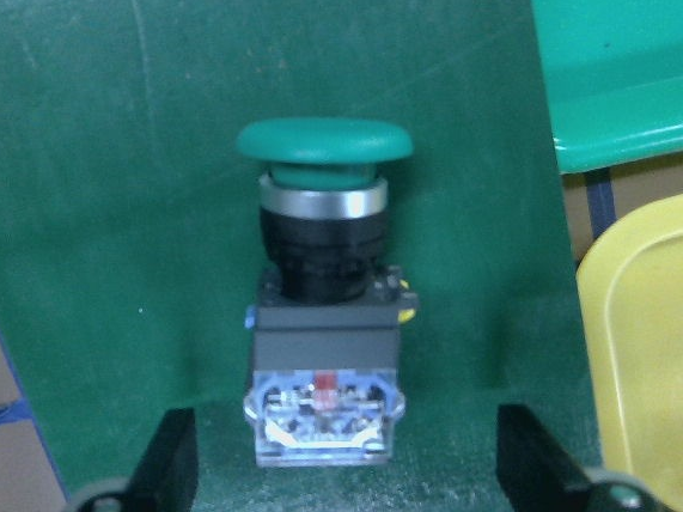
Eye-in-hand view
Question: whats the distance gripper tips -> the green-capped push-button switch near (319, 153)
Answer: My estimate: 8.8 centimetres.

